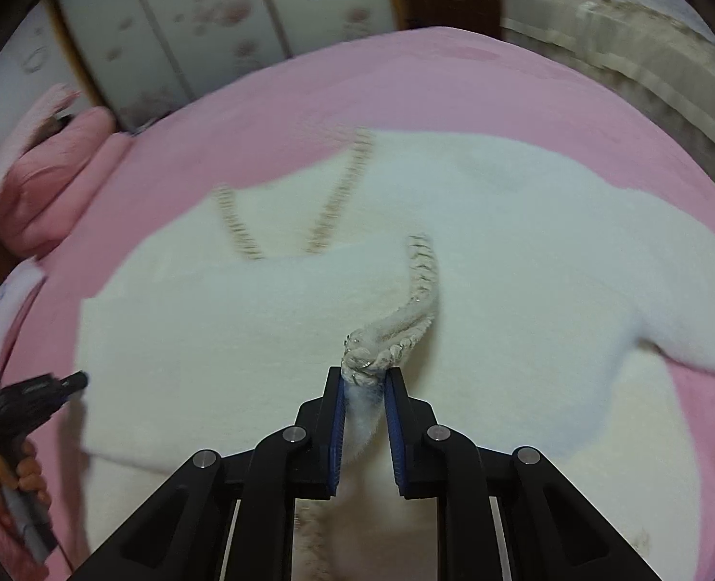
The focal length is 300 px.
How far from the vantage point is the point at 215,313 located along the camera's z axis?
0.288 meters

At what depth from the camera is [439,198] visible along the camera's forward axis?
0.322 meters

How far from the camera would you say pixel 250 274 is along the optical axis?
1.005ft

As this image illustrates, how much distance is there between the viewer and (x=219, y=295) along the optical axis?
30.0cm

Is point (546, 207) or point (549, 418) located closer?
point (549, 418)

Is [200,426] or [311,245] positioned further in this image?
[311,245]

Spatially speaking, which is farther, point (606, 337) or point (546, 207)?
point (546, 207)

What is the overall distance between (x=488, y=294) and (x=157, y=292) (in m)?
0.395

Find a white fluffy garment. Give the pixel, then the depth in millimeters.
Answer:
(254, 336), 261 millimeters

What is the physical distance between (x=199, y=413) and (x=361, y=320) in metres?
0.178

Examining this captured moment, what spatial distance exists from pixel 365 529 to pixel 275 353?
0.165 meters

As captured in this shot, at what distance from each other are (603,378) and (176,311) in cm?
45.1

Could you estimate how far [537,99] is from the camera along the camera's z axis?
476 millimetres

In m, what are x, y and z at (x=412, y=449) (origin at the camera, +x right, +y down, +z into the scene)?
(0.016, 0.047, 0.078)

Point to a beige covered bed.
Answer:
[639,57]

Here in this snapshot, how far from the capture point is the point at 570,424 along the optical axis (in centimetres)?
17.5

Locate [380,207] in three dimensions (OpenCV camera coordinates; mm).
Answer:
(26, -96, 334)

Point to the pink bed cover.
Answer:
[446,81]

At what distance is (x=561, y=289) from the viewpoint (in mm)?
235

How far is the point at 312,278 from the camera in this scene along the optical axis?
0.932ft
